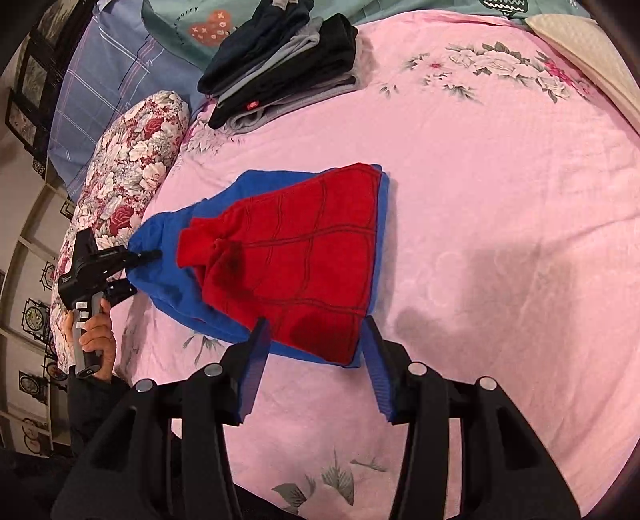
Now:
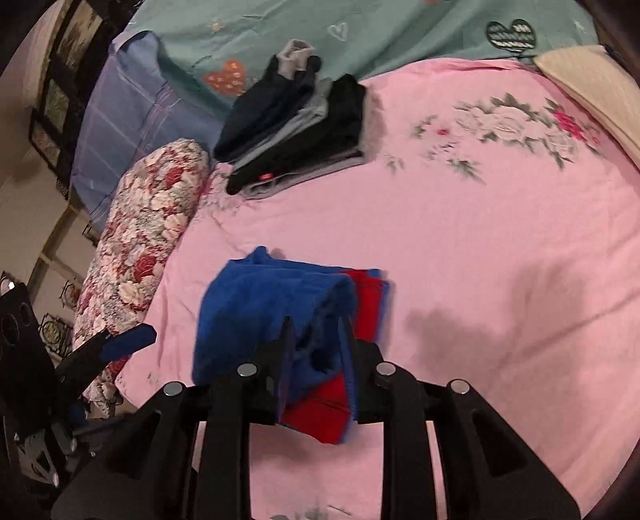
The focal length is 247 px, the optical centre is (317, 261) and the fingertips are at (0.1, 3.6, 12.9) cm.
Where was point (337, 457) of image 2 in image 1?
[356, 390]
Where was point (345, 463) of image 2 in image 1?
[366, 397]
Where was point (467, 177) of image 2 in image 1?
[463, 98]
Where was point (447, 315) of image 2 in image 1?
[457, 217]
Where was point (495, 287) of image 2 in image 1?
[503, 193]
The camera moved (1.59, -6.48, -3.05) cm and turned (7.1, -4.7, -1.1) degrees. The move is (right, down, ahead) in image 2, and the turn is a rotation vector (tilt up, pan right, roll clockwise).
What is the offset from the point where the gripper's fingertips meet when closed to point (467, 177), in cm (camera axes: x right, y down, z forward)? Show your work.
In image 1: (463, 98)
Lens distortion: too large to triangulate
Estimated depth ≈ 25.4 cm
Right of the camera ≈ 18.8 cm
Down from the camera ≈ -10.5 cm
Offset = (right, down, depth) - fingertips = (18.8, -10.5, 25.4) - (0.1, 3.6, 12.9) = (18.7, -14.1, 12.5) cm
Would closing now pinch that exact spot? no
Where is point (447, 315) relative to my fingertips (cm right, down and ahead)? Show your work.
In image 1: (457, 217)
Lens distortion: too large to triangulate
Estimated depth ≈ 19.3 cm
Right of the camera ≈ 11.5 cm
Down from the camera ≈ 4.7 cm
Offset = (right, down, depth) - fingertips = (11.5, 4.7, 19.3) - (0.1, 3.6, 12.9) = (11.4, 1.1, 6.4) cm
Would closing now pinch that exact spot? no
